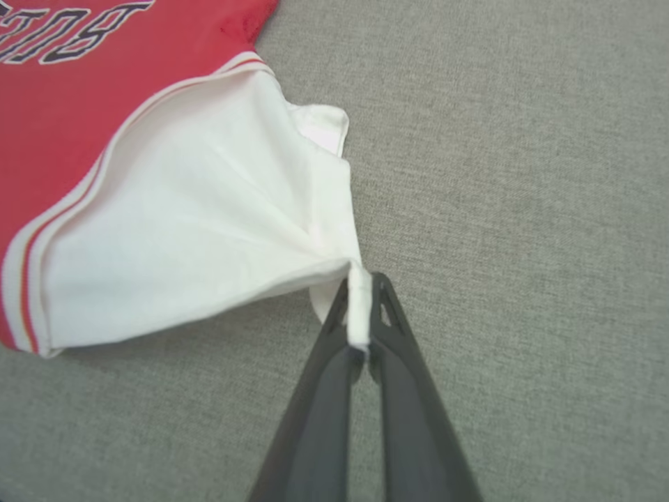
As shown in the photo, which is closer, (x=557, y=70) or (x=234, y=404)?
(x=234, y=404)

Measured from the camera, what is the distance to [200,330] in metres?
0.14

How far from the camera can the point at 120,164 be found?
0.15 metres

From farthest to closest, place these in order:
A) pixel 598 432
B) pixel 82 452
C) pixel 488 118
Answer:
pixel 488 118
pixel 82 452
pixel 598 432

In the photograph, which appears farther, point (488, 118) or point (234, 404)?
point (488, 118)

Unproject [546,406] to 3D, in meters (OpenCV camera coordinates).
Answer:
(0.073, 0.053, 0.112)

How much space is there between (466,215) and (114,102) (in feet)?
0.56

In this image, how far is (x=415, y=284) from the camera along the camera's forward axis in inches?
5.16

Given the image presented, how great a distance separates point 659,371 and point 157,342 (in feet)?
0.61

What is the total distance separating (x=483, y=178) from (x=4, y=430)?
8.75 inches

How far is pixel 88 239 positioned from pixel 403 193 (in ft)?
0.42

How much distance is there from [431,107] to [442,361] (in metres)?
0.12

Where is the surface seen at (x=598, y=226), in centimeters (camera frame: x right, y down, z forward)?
(10.8, -1.0, 13.2)

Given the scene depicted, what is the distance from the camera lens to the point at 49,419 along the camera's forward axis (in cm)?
13.4

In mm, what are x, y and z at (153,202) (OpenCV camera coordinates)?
(-72, -19, 139)

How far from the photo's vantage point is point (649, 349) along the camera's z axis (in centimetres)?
11.4

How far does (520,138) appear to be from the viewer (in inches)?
5.94

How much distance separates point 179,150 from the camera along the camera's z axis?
0.15 metres

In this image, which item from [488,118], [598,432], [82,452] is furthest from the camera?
[488,118]

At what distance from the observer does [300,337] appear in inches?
5.12

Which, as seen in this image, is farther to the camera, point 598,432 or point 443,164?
point 443,164

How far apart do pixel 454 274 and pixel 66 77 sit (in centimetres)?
21.4

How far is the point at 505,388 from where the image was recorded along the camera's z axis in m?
0.12
